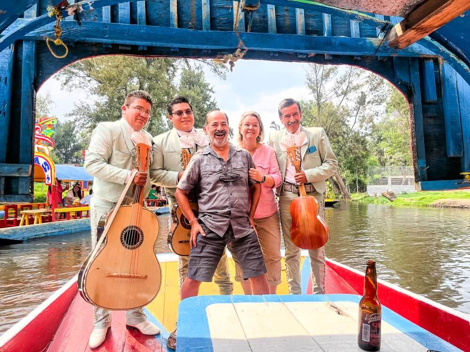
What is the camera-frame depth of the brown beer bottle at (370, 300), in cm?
123.6
